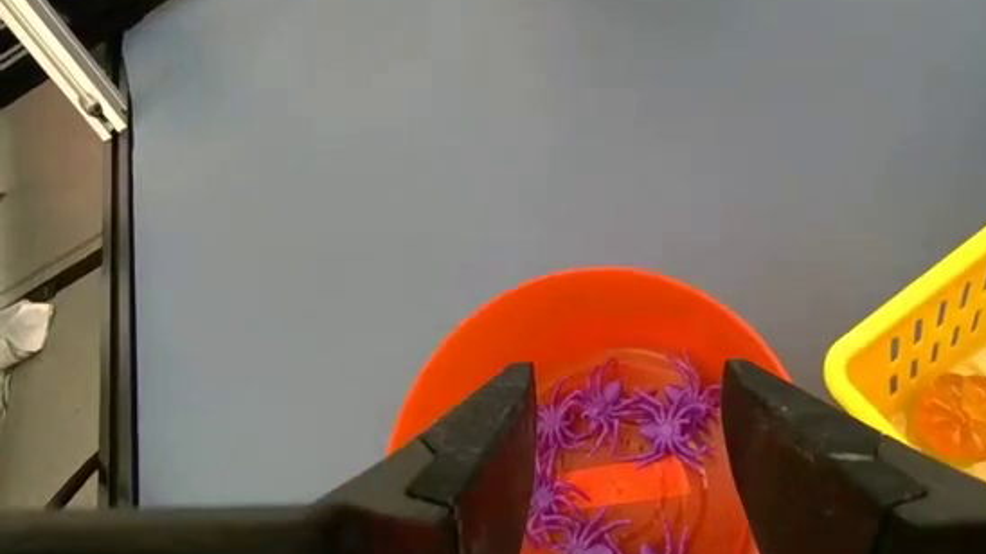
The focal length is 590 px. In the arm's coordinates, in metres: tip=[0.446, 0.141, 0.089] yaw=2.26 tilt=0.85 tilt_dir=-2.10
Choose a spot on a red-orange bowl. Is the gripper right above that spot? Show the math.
Red-orange bowl: pixel (538, 324)
Where the gripper would land: (704, 460)
Gap right in the picture ≈ -0.045 m
Gap up in the picture ≈ 0.041 m
Picture right, in the arm's axes = (cos(yaw), sin(yaw)) = (cos(2.26), sin(2.26)) = (-0.636, 0.772)
Picture up, in the arm's axes = (-sin(yaw), cos(yaw)) = (-0.772, -0.636)
Move = gap right × picture right + gap up × picture up = -0.045 × (-0.636, 0.772) + 0.041 × (-0.772, -0.636) = (-0.003, -0.061) m
Goal = tip + move = (0.446, 0.141) + (-0.003, -0.061) = (0.443, 0.080) m
Length of the move = √((-0.003)² + (-0.061)²) = 0.061 m
Lined up (within 0.02 m)? 0.061 ≥ 0.02, so no
